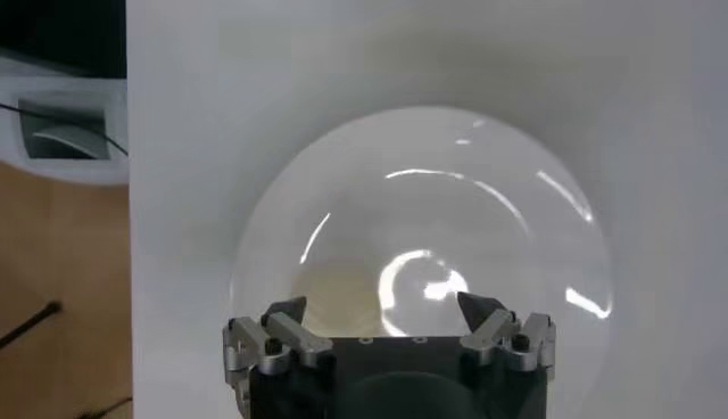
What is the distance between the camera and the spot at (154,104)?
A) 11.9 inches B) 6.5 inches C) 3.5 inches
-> A
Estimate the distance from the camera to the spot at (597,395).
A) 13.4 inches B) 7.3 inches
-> A
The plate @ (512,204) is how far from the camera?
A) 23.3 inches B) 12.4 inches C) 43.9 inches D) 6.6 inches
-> B
